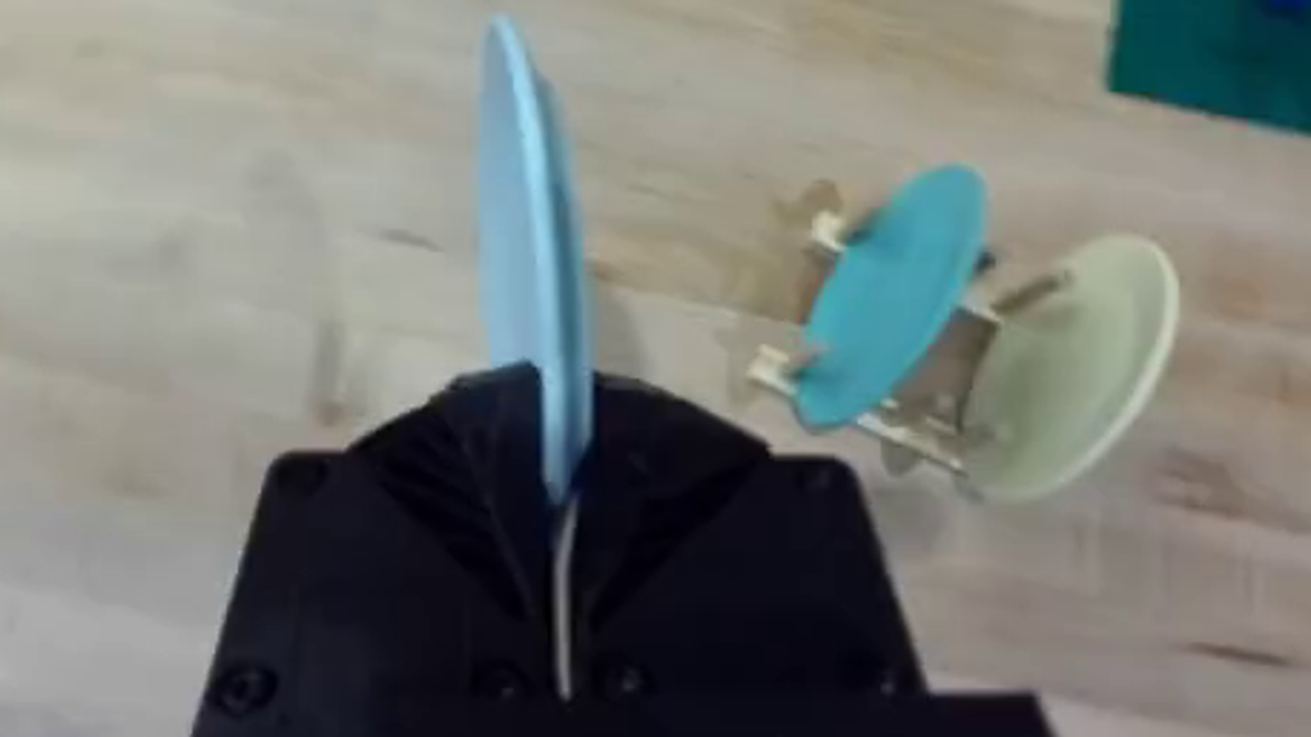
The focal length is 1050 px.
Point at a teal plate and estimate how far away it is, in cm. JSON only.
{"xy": [899, 288], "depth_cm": 39.8}
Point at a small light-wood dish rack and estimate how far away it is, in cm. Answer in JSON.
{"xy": [925, 445], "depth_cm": 45.2}
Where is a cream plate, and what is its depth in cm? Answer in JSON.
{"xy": [1068, 362], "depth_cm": 40.1}
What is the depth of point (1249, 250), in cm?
48.9
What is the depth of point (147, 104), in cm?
48.9
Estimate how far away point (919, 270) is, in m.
0.391
